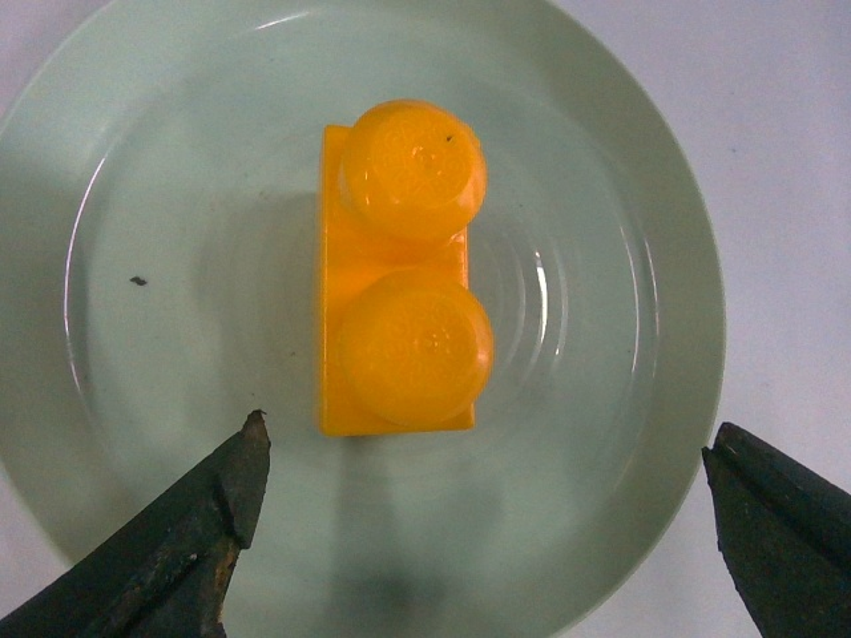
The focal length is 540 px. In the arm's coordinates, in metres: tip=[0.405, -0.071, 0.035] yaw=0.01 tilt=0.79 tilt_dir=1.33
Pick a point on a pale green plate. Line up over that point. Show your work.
Pale green plate: pixel (638, 266)
Going straight down, the gripper lands at: (433, 453)
Offset right in the image ~ 0.064 m
Offset up in the image ~ 0.053 m
Image right, in the arm's axes = (cos(yaw), sin(yaw)) = (cos(0.01), sin(0.01)) = (1.000, 0.010)
Image up, in the arm's axes = (-sin(yaw), cos(yaw)) = (-0.010, 1.000)
Move = offset right * image right + offset up * image up = 0.064 * (1.000, 0.010) + 0.053 * (-0.010, 1.000) = (0.063, 0.054) m
Goal = tip + move = (0.405, -0.071) + (0.063, 0.054) = (0.468, -0.017) m
Distance to move = sqrt(0.063**2 + 0.054**2) = 0.083 m
Lined up before the move (within 0.02 m)? 0.083 >= 0.02, so no
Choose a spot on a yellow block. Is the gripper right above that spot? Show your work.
Yellow block: pixel (400, 279)
Going straight down, the gripper lands at: (433, 453)
Offset right in the image ~ -0.018 m
Offset up in the image ~ 0.028 m
Image right, in the arm's axes = (cos(yaw), sin(yaw)) = (cos(0.01), sin(0.01)) = (1.000, 0.010)
Image up, in the arm's axes = (-sin(yaw), cos(yaw)) = (-0.010, 1.000)
Move = offset right * image right + offset up * image up = -0.018 * (1.000, 0.010) + 0.028 * (-0.010, 1.000) = (-0.018, 0.028) m
Goal = tip + move = (0.405, -0.071) + (-0.018, 0.028) = (0.387, -0.043) m
Distance to move = sqrt((-0.018)**2 + 0.028**2) = 0.033 m
Lined up (within 0.02 m)? 0.033 >= 0.02, so no
